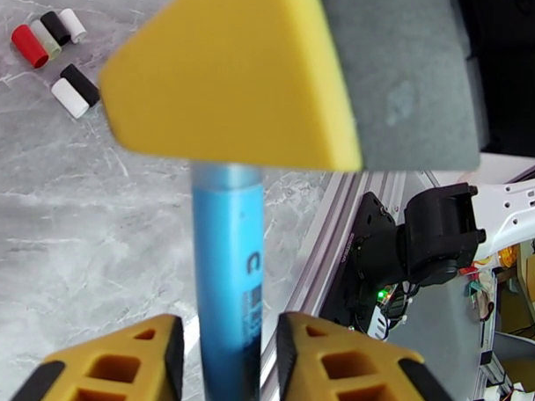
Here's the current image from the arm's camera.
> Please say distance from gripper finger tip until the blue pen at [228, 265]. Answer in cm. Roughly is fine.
3 cm
